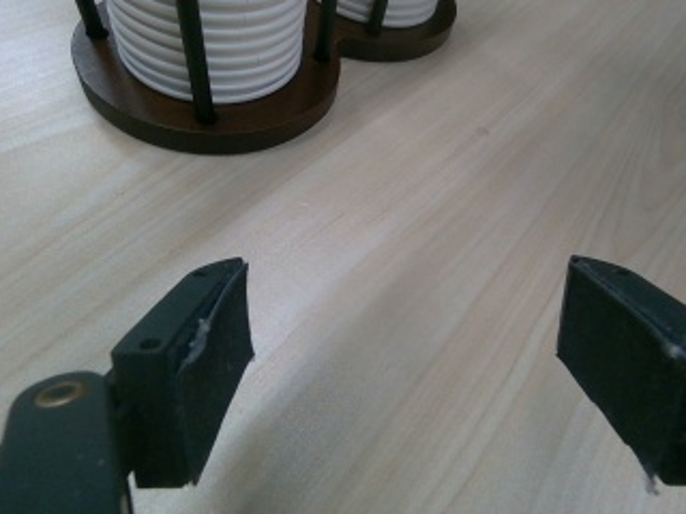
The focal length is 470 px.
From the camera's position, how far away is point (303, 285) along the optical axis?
0.155 metres

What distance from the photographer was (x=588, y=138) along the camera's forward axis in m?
0.230

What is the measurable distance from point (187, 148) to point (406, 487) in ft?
0.452

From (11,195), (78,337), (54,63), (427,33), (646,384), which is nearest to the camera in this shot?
(646,384)

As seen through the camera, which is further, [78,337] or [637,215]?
[637,215]

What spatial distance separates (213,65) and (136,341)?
0.127 meters

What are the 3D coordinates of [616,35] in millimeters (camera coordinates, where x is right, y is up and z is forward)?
(183, 148, 302)

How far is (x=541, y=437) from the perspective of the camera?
13.9 centimetres

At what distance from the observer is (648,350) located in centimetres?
6.9

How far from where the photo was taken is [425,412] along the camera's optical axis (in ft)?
0.452

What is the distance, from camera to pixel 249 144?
18.0cm

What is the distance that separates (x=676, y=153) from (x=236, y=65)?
226 millimetres

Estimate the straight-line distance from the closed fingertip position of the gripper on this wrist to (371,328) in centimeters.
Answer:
4.1

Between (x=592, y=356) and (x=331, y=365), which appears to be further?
(x=331, y=365)

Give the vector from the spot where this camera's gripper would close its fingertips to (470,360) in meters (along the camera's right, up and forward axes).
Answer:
(0.028, -0.026, 0.037)

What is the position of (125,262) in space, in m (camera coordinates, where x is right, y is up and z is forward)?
(-0.069, -0.002, 0.149)

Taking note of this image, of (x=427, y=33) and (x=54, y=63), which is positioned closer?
(x=54, y=63)

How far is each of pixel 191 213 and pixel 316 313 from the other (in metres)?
0.057

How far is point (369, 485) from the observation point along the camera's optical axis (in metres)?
0.124

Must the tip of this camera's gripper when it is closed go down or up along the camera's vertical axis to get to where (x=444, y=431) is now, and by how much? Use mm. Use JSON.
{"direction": "down", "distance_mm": 44}

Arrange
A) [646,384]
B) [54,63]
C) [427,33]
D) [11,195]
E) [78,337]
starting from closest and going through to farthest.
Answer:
[646,384] < [78,337] < [11,195] < [54,63] < [427,33]

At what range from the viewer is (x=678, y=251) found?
19.6 cm

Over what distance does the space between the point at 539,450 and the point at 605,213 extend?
11.6cm

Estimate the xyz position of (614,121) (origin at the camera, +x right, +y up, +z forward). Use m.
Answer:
(0.146, 0.073, 0.244)

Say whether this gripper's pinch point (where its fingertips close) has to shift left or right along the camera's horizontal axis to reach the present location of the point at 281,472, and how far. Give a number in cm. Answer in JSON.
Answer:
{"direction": "left", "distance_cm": 3.0}

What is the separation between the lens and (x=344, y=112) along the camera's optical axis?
20.7cm

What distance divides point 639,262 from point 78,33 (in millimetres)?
248
